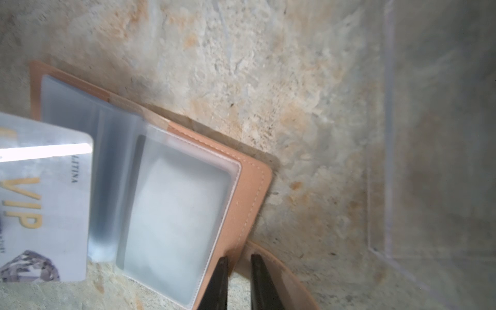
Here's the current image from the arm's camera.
To push the white credit card at (45,153) toward the gripper, which side of it should your hand go on, left or right, as seen from the camera?
left
A stop to keep the white credit card at (45,153) from being dragged toward the gripper should go on which side of the white credit card at (45,153), left or right, in the camera's view?
right
